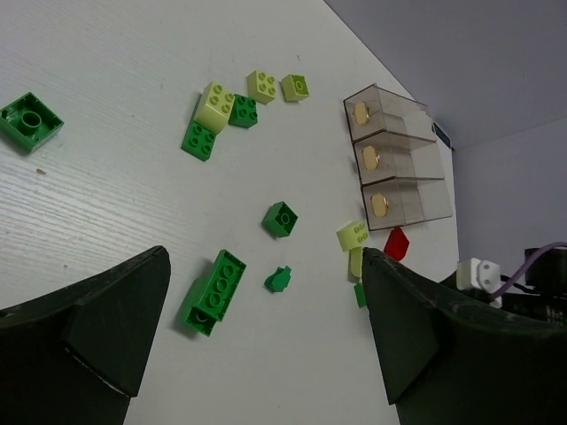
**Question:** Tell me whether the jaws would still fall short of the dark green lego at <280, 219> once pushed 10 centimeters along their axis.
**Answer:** yes

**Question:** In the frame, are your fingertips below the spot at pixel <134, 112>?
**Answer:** yes

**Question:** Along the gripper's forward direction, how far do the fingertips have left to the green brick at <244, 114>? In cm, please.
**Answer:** 27.5 centimeters

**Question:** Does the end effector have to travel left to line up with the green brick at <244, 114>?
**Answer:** yes

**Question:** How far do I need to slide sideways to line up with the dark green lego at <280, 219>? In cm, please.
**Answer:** 0.8 centimeters to the right

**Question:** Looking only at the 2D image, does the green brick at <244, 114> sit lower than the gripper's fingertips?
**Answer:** no

